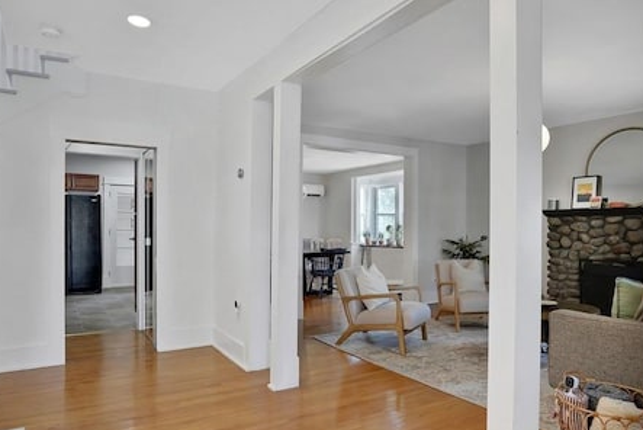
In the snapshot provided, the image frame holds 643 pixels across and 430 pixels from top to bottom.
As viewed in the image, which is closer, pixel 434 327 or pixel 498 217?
pixel 498 217

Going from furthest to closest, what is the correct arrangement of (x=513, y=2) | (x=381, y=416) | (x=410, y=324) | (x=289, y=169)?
(x=410, y=324), (x=289, y=169), (x=381, y=416), (x=513, y=2)

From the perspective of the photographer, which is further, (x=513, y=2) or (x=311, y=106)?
(x=311, y=106)

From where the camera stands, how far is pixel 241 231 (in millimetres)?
3904

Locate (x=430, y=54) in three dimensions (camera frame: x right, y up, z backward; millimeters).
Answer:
(851, 1243, -3641)

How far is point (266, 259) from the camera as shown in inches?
147

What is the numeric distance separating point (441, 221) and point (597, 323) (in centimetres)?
438

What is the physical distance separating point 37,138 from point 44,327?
61.1 inches

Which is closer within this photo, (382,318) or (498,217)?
(498,217)

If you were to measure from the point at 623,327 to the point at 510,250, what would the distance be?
1.57m

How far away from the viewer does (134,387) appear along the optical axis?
3.29 meters

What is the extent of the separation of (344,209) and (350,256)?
41.5 inches

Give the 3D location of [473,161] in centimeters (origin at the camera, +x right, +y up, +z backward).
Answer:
(239, 82, -720)

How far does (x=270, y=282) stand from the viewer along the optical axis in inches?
145

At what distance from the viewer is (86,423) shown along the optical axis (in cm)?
266

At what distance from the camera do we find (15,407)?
9.55 feet

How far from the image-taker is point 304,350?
431cm

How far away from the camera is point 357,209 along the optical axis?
990 cm

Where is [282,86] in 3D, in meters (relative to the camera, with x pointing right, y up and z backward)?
(-0.27, 0.89, -3.30)

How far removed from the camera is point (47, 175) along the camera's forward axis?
393 centimetres

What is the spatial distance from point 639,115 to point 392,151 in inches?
118

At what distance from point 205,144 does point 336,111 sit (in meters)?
1.64

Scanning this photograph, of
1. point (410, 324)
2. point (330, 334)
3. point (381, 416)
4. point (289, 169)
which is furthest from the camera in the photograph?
point (330, 334)
